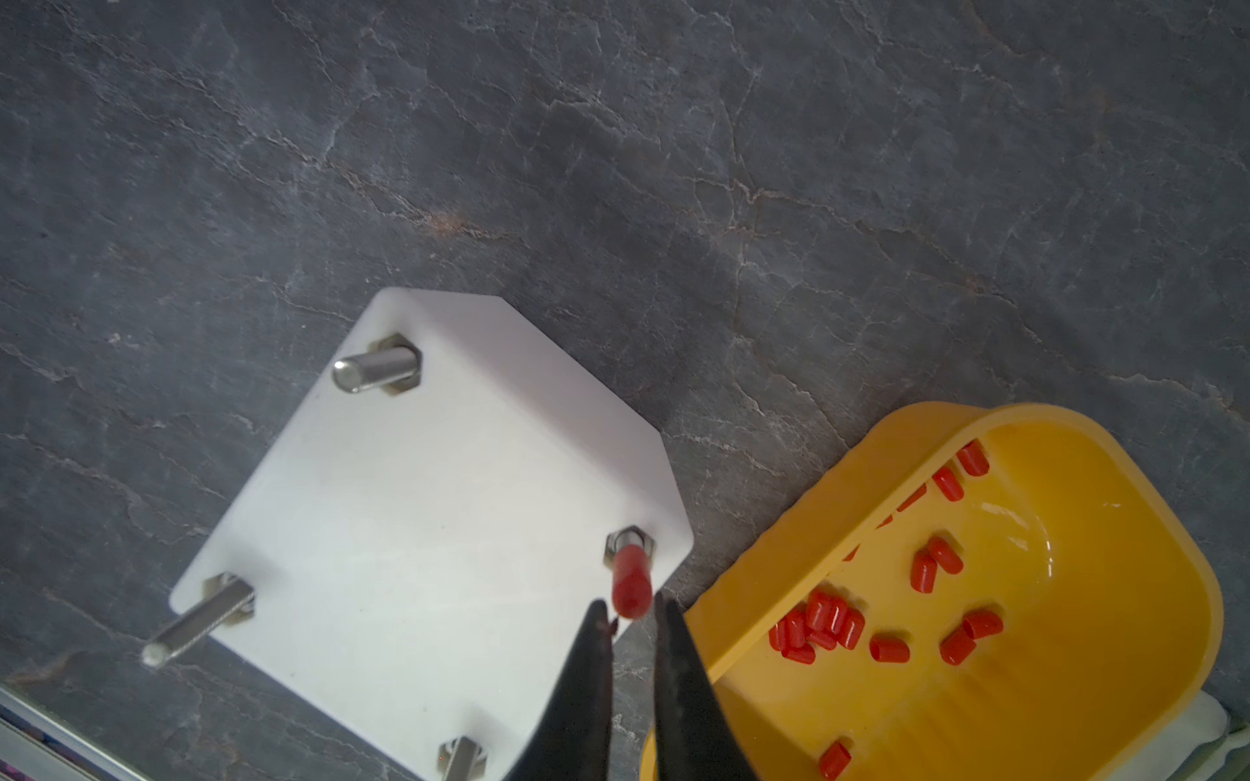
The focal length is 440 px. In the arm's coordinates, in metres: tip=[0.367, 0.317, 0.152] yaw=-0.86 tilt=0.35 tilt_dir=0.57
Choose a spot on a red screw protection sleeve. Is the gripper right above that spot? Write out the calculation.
Red screw protection sleeve: pixel (630, 586)
Where the gripper would land: (625, 560)
Offset right in the image ≈ 0.000 m
Offset up in the image ≈ 0.008 m, ignoring height (the point only appears below the landing spot because of the viewpoint)
Image right, in the arm's axes = (cos(yaw), sin(yaw)) = (cos(-0.86), sin(-0.86)) = (0.652, -0.758)
Image up, in the arm's axes = (-sin(yaw), cos(yaw)) = (0.758, 0.652)
Move = offset right × image right + offset up × image up = 0.000 × (0.652, -0.758) + 0.008 × (0.758, 0.652) = (0.006, 0.005) m
Goal = tip + move = (0.367, 0.317) + (0.006, 0.005) = (0.373, 0.322) m
Distance to move = √(0.006² + 0.005²) = 0.008 m
Lined up (within 0.02 m)? 0.008 < 0.02, so yes
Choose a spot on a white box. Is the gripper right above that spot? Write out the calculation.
White box: pixel (419, 528)
Where the gripper would land: (625, 560)
Offset right in the image ≈ -0.057 m
Offset up in the image ≈ 0.009 m
Image right, in the arm's axes = (cos(yaw), sin(yaw)) = (cos(-0.86), sin(-0.86)) = (0.652, -0.758)
Image up, in the arm's axes = (-sin(yaw), cos(yaw)) = (0.758, 0.652)
Move = offset right × image right + offset up × image up = -0.057 × (0.652, -0.758) + 0.009 × (0.758, 0.652) = (-0.030, 0.049) m
Goal = tip + move = (0.367, 0.317) + (-0.030, 0.049) = (0.337, 0.366) m
Distance to move = √((-0.030)² + 0.049²) = 0.057 m
Lined up (within 0.02 m)? 0.057 ≥ 0.02, so no
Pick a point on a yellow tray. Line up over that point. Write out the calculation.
Yellow tray: pixel (1082, 676)
Where the gripper would land: (625, 560)
Offset right in the image ≈ 0.234 m
Offset up in the image ≈ -0.102 m
Image right, in the arm's axes = (cos(yaw), sin(yaw)) = (cos(-0.86), sin(-0.86)) = (0.652, -0.758)
Image up, in the arm's axes = (-sin(yaw), cos(yaw)) = (0.758, 0.652)
Move = offset right × image right + offset up × image up = 0.234 × (0.652, -0.758) + (-0.102) × (0.758, 0.652) = (0.075, -0.244) m
Goal = tip + move = (0.367, 0.317) + (0.075, -0.244) = (0.442, 0.073) m
Distance to move = √(0.075² + (-0.244)²) = 0.255 m
Lined up before moving (within 0.02 m)? 0.255 ≥ 0.02, so no
